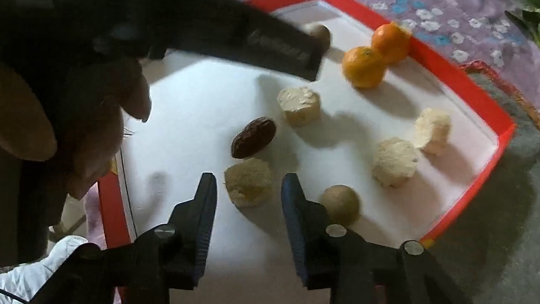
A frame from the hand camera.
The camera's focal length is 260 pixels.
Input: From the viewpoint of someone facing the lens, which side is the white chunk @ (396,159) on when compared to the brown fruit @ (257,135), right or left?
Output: Left
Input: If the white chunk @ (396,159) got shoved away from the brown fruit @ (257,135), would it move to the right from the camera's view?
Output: Yes
